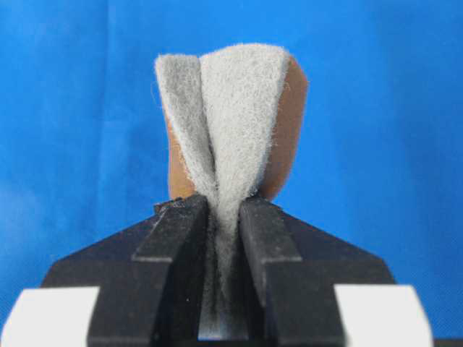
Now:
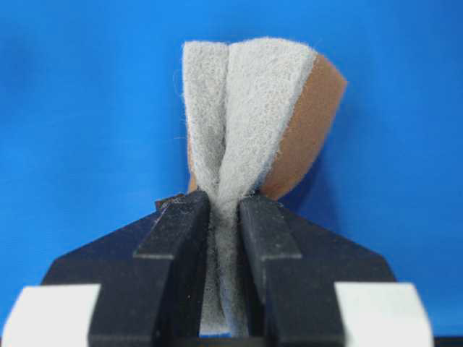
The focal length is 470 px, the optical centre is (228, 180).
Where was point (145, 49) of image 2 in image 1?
hidden
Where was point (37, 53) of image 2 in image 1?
[159, 180]
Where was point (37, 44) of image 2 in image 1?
[160, 174]
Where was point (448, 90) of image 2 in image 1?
[413, 238]
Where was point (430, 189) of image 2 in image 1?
hidden
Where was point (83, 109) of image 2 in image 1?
hidden
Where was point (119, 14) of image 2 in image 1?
hidden
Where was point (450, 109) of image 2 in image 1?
[413, 251]
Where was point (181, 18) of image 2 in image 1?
hidden
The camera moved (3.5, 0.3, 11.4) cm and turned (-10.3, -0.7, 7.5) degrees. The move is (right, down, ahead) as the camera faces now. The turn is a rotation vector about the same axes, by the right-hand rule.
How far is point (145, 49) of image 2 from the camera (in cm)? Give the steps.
In image 1: hidden, so can't triangulate
Depth by eye ~ 19.8 cm
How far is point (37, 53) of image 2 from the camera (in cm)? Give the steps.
In image 1: (159, 180)
Lens distortion: small
With the camera's turn undone = (159, 180) rotated by (10.3, 0.7, -7.5) degrees = (159, 104)
Parallax in x = 159 - 37 = 122 px
Pixels from centre = 159 - 228 = -69 px
Depth = (focal length * move right - pixels from centre * move ahead) / parallax = (470 * 3.5 - (-69) * 11.4) / 122 = (1645 - (-786.6)) / 122 = 2431.6 / 122 = 19.9 cm
